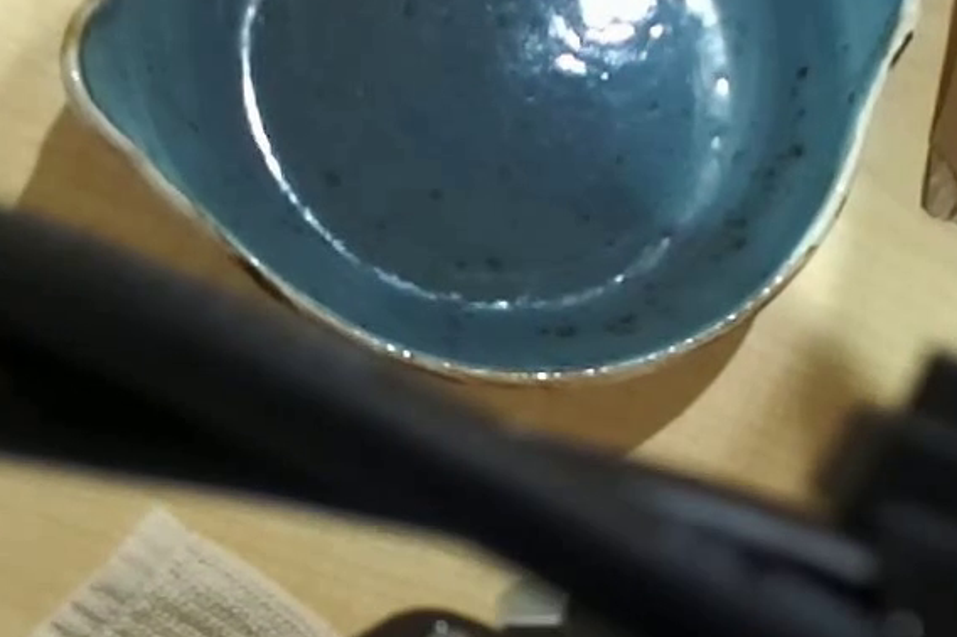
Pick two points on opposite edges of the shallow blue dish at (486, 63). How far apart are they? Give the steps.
Real size ~ 19.2 cm
Edge pixels: (83, 108), (868, 108)
Size in pixels = 868 - 83 = 785 px
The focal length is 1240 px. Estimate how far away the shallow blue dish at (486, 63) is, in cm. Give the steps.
Depth = focal length * real size / size in pixels = 1240 * 19.2 / 785 = 30.3 cm
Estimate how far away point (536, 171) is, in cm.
32.8
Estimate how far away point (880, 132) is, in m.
0.350
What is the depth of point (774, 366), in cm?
33.6
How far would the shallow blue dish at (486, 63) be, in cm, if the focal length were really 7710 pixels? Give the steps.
Depth = focal length * real size / size in pixels = 7710 * 19.2 / 785 = 188.6 cm
